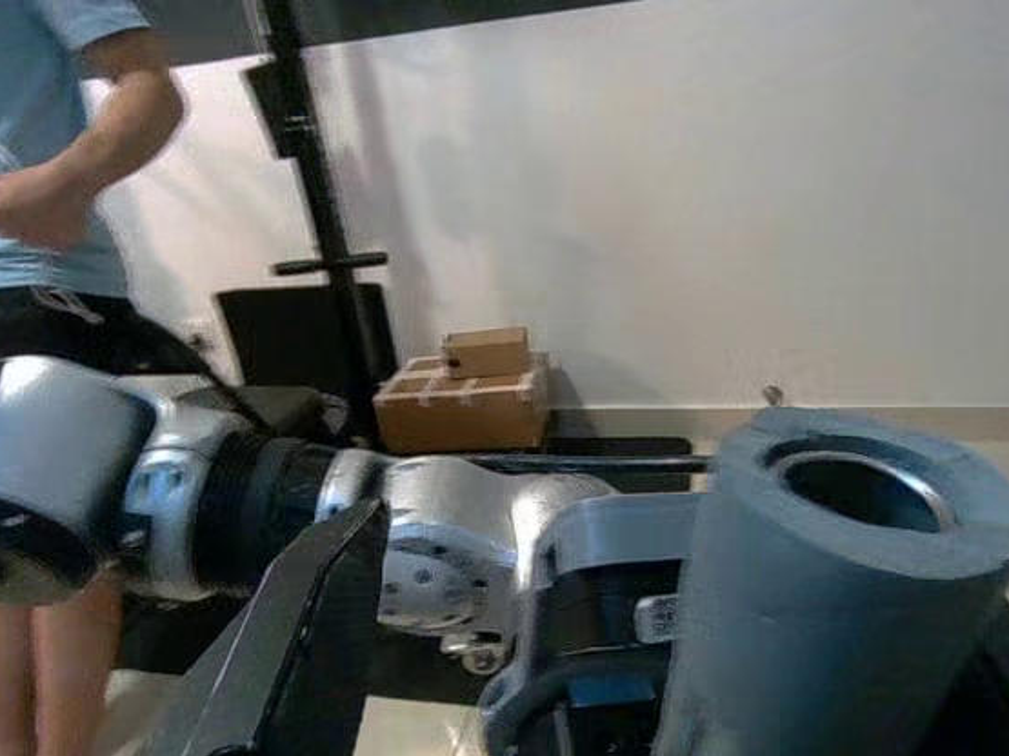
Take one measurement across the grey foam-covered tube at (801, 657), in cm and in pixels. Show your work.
Actual size ~ 2.6 cm
Edges: (680, 628), (947, 692)
Apparent size = sqrt((947 - 680)**2 + (692 - 628)**2) = 275 px
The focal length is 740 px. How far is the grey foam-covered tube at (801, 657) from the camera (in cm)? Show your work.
Depth = focal length * actual size / apparent size = 740 * 2.6 / 275 = 7.0 cm
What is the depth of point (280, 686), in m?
0.070
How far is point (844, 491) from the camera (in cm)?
7.2
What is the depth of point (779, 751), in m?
0.073
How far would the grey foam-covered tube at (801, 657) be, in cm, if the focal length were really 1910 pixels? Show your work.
Depth = focal length * actual size / apparent size = 1910 * 2.6 / 275 = 18.1 cm
